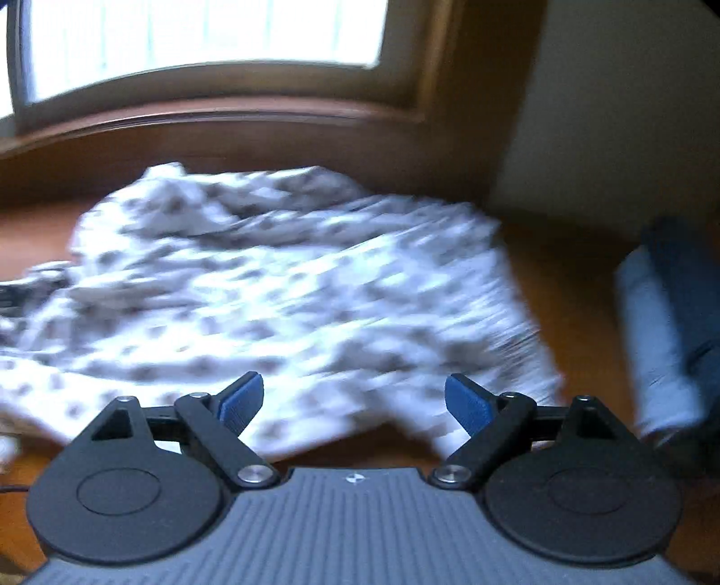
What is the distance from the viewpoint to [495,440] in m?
0.068

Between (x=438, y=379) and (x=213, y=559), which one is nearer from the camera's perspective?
(x=213, y=559)

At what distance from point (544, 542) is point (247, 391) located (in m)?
0.099

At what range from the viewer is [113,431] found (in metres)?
0.066

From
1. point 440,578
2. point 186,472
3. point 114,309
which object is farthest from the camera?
point 114,309

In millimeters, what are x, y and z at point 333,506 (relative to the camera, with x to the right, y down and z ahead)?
(-3, 35, 49)

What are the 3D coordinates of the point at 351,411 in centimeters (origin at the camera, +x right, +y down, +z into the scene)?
(-0.1, 5.8, 16.8)

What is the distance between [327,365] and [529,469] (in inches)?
5.51

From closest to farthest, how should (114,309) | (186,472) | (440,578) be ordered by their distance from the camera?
(440,578), (186,472), (114,309)

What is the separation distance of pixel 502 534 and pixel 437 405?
0.140 metres

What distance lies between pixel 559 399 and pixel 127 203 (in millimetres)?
369

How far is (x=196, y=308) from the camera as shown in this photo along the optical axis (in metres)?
0.205

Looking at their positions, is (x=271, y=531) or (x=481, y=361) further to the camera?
(x=481, y=361)

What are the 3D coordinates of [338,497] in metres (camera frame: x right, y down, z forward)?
(-0.003, 0.034, 0.051)

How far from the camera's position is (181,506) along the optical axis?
1.71 inches

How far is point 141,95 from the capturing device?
33.4 centimetres

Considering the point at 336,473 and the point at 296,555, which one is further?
the point at 336,473

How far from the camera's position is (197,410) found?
7.9cm

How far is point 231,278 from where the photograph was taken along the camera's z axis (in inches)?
8.87

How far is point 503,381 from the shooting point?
0.193 m

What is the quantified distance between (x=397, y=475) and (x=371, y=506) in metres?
0.011

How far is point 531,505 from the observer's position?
0.044m

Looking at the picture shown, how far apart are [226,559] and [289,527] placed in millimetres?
12
